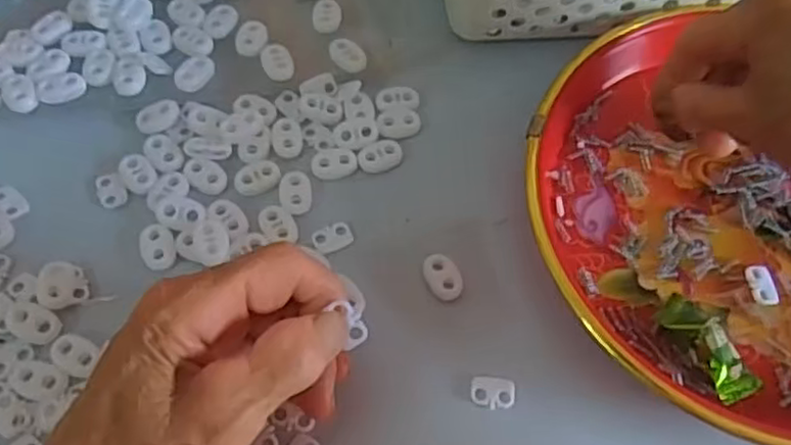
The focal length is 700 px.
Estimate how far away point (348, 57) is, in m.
0.35
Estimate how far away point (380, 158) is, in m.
0.34
